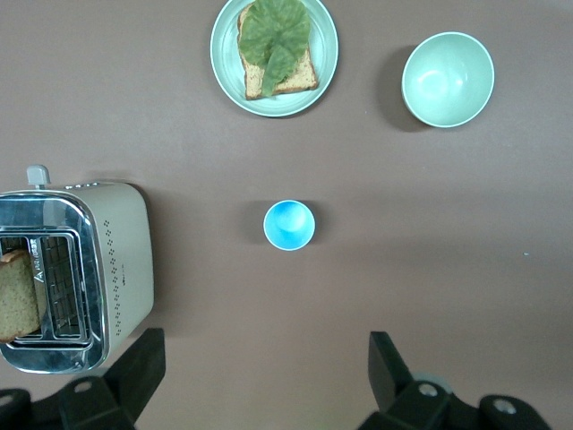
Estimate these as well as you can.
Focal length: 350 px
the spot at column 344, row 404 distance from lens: 66.6 cm
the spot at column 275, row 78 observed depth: 53.3 cm
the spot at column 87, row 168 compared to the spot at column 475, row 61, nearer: the spot at column 475, row 61
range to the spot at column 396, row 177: 59.0 cm
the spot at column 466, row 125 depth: 57.3 cm
